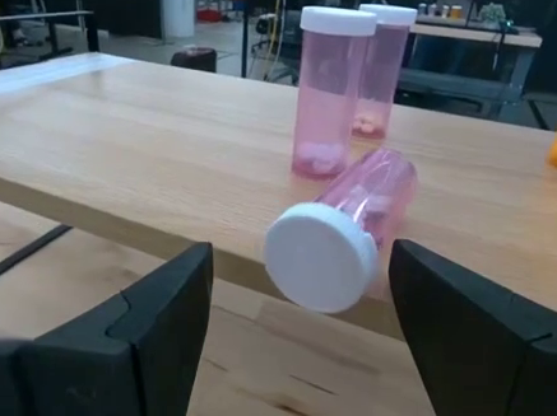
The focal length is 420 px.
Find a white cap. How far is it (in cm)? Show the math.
Location: (319, 246)
Edge pixels: (277, 220), (361, 294)
Apparent span = sqrt((361 - 277)^2 + (294 - 220)^2) = 112 px
True span: about 2.4 cm
Depth = focal length * true span / apparent span = 420 * 2.4 / 112 = 9.0 cm
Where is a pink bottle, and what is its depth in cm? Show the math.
Location: (339, 28)
Edge pixels: (329, 175), (339, 9)
Apparent span = sqrt((339 - 329)^2 + (175 - 9)^2) = 166 px
True span: about 6.0 cm
Depth = focal length * true span / apparent span = 420 * 6.0 / 166 = 15.2 cm
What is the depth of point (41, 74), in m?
0.27
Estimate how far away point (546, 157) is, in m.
0.20
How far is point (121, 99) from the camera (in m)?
0.24
